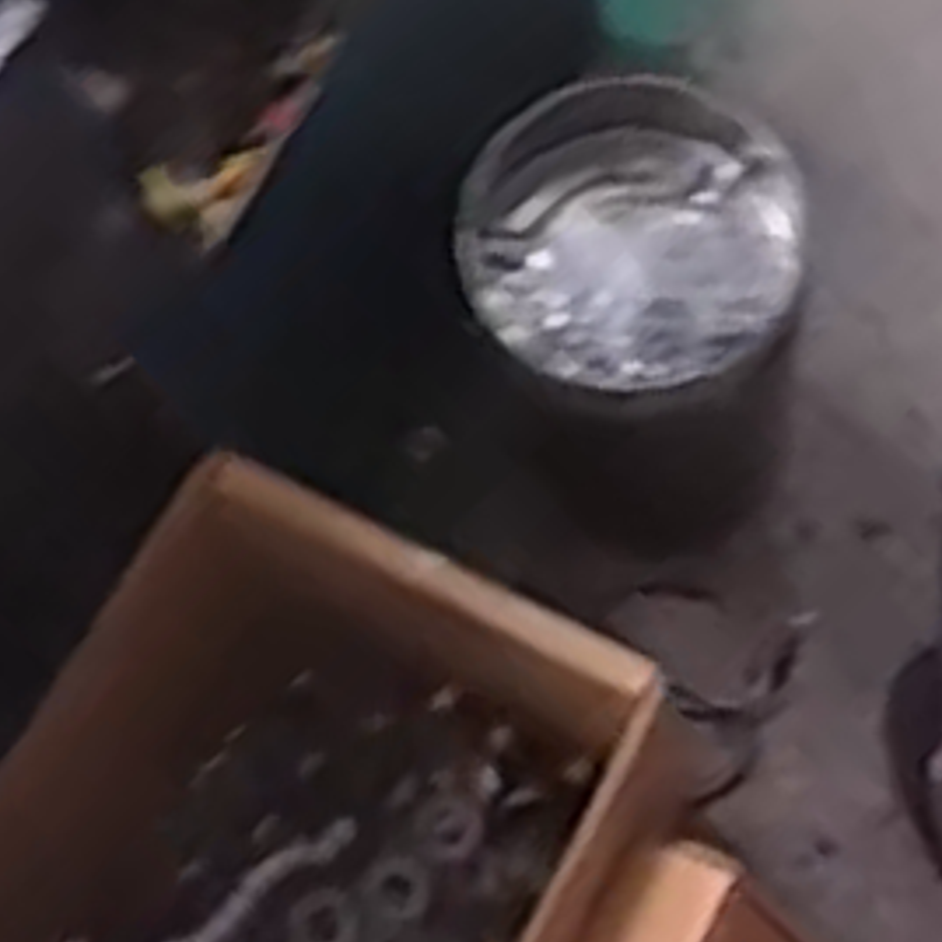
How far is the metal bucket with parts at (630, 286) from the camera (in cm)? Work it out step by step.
Endpoints: (658, 75), (658, 550)
Physical size ≈ 19.5 cm
Apparent size = 550 − 75 = 475 px
Focal length ≈ 2180 px
Depth = focal length × physical size ÷ apparent size = 2180 × 19.5 ÷ 475 = 89.5 cm
